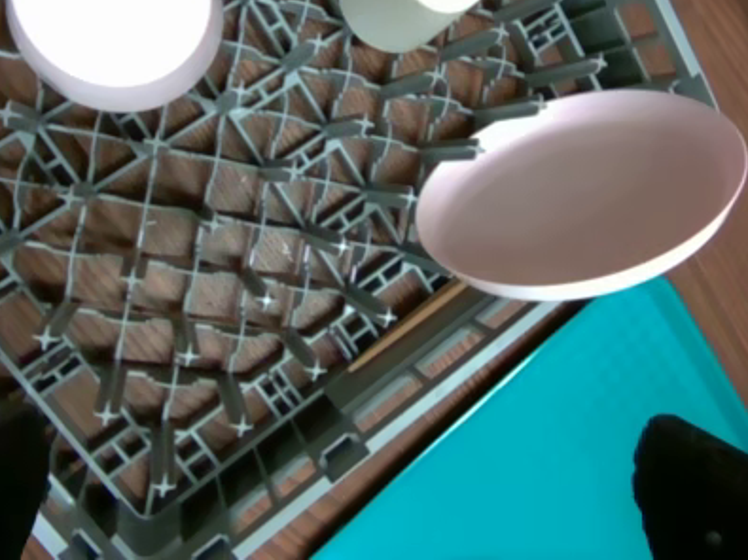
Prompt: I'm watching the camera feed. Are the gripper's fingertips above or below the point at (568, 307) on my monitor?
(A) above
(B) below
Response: B

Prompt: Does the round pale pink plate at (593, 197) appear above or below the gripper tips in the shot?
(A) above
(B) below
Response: A

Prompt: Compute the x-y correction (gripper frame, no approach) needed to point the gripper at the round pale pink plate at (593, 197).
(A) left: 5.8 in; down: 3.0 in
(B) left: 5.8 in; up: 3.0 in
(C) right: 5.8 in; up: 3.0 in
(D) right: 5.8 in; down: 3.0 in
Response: D

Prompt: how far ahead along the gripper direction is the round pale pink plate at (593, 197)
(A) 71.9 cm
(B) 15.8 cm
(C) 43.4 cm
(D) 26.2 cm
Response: D

